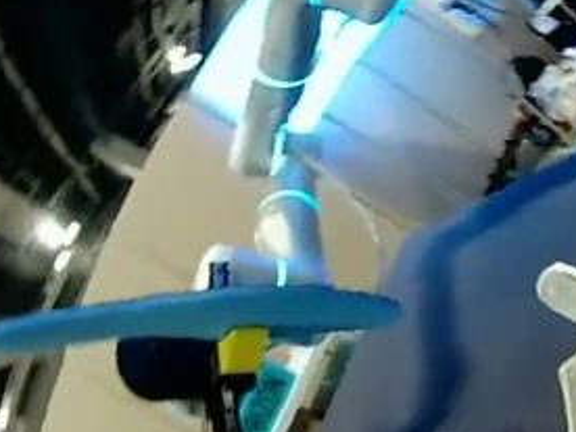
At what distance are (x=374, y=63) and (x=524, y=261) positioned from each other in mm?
2293

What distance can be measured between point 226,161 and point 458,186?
138.2 cm

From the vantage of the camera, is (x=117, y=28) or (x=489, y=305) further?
(x=117, y=28)

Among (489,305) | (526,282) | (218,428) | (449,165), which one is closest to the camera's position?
(218,428)

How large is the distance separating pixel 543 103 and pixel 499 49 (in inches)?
28.53

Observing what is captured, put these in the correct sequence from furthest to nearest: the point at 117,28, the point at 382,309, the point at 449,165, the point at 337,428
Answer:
the point at 117,28, the point at 449,165, the point at 337,428, the point at 382,309

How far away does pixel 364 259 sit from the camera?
237.1cm

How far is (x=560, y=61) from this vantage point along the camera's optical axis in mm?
2266

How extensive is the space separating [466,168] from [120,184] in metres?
4.912

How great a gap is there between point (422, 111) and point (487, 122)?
0.484 meters

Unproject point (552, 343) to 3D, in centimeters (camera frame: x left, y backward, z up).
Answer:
(-29.8, -42.1, -14.0)

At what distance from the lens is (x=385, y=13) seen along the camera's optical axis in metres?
0.536

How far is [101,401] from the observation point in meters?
2.240

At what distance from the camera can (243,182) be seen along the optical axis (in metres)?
2.366

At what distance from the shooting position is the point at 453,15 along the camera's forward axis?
288.7 cm

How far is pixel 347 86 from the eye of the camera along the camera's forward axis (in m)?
2.571

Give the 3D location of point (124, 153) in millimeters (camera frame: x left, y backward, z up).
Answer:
(2291, -5787, 935)

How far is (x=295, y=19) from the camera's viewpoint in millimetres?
576

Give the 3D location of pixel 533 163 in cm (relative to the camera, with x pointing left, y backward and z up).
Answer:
(-147.8, -244.0, 38.4)

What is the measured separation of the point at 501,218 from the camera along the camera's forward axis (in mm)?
739

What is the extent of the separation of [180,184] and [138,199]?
0.246m

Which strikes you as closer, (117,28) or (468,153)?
(468,153)

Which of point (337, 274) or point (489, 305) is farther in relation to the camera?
point (337, 274)
